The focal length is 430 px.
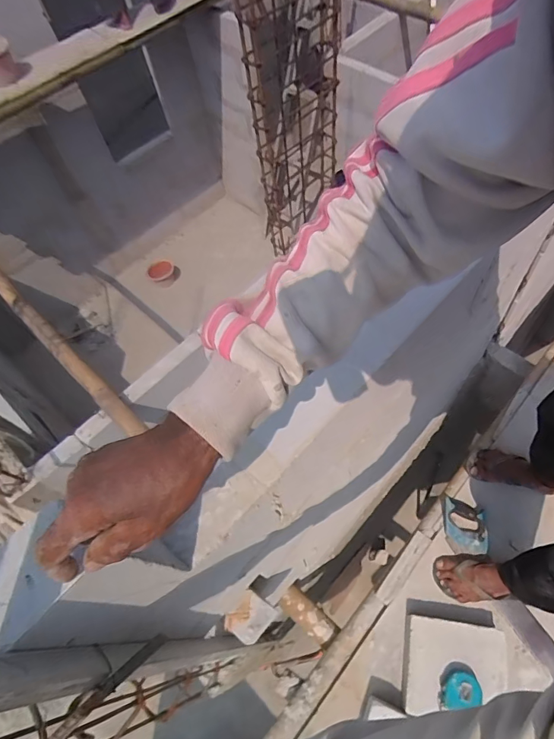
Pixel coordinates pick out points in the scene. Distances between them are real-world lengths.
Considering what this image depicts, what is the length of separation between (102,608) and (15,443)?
149.7 centimetres

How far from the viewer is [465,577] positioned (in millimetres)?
988

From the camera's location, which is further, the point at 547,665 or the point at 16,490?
the point at 16,490

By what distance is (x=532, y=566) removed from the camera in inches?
31.93

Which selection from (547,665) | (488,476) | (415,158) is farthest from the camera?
(488,476)

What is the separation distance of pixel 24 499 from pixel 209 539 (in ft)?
4.36

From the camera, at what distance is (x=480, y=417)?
88.61 inches

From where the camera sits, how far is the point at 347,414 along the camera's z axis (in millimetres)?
635

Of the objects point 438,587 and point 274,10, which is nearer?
point 438,587

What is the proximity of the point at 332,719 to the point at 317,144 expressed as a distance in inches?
73.74

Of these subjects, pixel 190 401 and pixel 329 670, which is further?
pixel 329 670

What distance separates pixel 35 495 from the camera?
157.4cm

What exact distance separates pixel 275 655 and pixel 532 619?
1.91m

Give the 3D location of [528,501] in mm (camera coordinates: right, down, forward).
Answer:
(717, 379, 1119)

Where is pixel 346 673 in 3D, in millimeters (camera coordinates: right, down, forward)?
(171, 744, 950)

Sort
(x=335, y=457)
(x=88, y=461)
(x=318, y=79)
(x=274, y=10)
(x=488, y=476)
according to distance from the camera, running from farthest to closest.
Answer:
(x=318, y=79) → (x=274, y=10) → (x=488, y=476) → (x=335, y=457) → (x=88, y=461)

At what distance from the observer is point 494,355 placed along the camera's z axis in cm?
158.0

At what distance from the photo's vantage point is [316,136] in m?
1.72

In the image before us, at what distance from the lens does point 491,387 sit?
164.7 centimetres

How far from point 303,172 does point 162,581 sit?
164.6cm

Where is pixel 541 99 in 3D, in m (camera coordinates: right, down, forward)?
(0.134, -0.133, 0.220)

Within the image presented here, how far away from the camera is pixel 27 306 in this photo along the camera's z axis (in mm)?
1927

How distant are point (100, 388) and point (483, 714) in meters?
1.61
